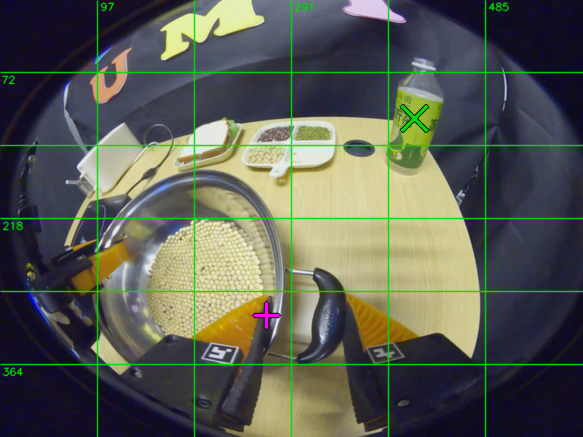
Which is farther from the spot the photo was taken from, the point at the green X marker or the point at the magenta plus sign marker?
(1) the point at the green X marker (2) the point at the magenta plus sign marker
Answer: (1)
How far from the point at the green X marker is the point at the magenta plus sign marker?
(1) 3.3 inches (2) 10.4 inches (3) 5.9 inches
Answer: (2)
